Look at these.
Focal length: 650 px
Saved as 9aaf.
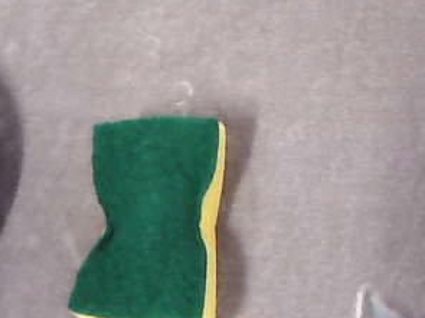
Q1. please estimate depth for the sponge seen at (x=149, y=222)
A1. 300 millimeters

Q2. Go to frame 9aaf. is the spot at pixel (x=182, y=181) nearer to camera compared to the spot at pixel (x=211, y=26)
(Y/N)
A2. Y

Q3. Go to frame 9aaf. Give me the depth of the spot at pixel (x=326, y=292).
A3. 297 millimeters

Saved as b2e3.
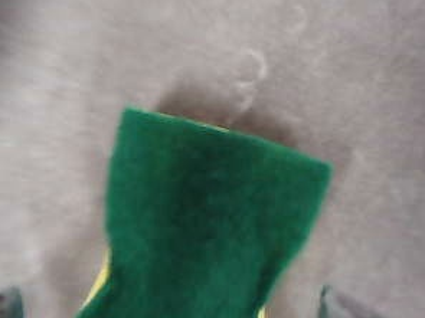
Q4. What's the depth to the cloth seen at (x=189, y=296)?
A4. 199 millimeters

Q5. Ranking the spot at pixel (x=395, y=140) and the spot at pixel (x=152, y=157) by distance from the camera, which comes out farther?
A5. the spot at pixel (x=395, y=140)

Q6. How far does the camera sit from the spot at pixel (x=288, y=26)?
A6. 245 millimeters

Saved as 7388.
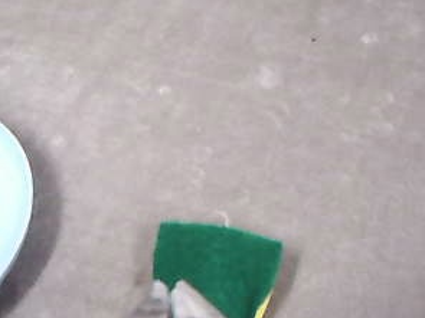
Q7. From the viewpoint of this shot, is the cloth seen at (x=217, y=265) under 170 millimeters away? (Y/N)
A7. N

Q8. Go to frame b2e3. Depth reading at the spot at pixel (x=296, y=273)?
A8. 231 millimeters

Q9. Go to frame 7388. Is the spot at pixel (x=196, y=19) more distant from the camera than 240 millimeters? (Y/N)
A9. Y

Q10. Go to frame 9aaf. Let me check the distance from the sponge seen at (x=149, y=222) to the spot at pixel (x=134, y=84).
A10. 104 millimeters

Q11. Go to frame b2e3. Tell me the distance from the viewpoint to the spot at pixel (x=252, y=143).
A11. 200 millimeters

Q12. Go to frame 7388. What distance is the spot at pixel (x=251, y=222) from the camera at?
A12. 394 millimeters

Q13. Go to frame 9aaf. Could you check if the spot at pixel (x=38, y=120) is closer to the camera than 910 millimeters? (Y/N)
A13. Y

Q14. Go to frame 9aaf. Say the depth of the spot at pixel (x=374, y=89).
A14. 326 millimeters

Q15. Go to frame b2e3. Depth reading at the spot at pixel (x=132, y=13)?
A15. 247 millimeters

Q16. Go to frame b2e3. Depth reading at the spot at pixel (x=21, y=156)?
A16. 238 millimeters

